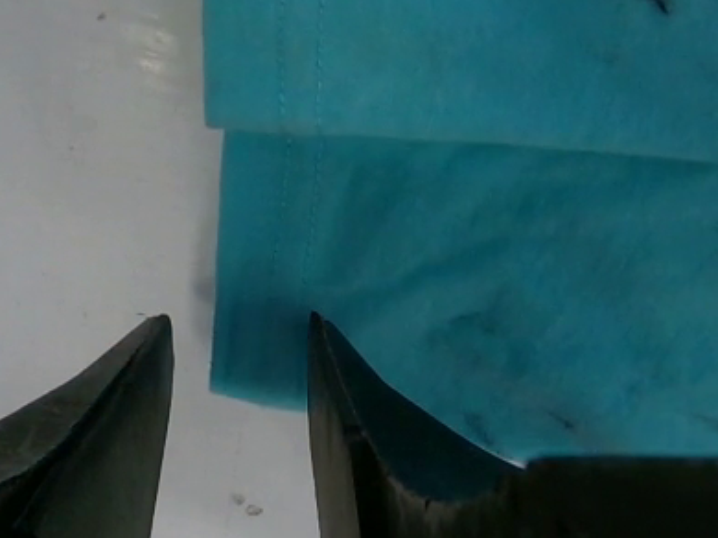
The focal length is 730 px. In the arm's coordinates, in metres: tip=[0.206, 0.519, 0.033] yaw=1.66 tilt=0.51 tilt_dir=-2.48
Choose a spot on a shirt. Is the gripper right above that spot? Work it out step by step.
Shirt: pixel (507, 30)
Going straight down, the gripper lands at: (254, 310)
Offset right in the image ≈ 0.045 m
Offset up in the image ≈ 0.062 m
Image right, in the arm's axes = (cos(yaw), sin(yaw)) = (cos(1.66), sin(1.66)) = (-0.089, 0.996)
Image up, in the arm's axes = (-sin(yaw), cos(yaw)) = (-0.996, -0.089)
Move = offset right × image right + offset up × image up = 0.045 × (-0.089, 0.996) + 0.062 × (-0.996, -0.089) = (-0.066, 0.039) m
Goal = tip + move = (0.206, 0.519) + (-0.066, 0.039) = (0.140, 0.558) m
Distance to move = √((-0.066)² + 0.039²) = 0.077 m
Lined up (within 0.02 m)? 0.077 ≥ 0.02, so no
